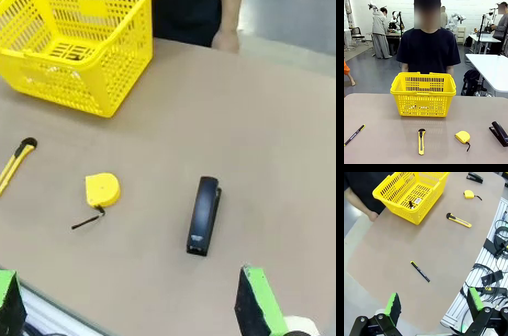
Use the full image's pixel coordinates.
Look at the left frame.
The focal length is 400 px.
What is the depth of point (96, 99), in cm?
71.9
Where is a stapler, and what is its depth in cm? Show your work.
Position in the image: (203, 215)
Edge pixels: (195, 254), (212, 177)
Span in pixels = sqrt((212 - 195)**2 + (254 - 177)**2) = 79 px
Real span ~ 11.8 cm
Depth = focal length * real span / span in pixels = 400 * 11.8 / 79 = 59.7 cm
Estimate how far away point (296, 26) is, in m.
2.103
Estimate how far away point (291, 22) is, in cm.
213.2
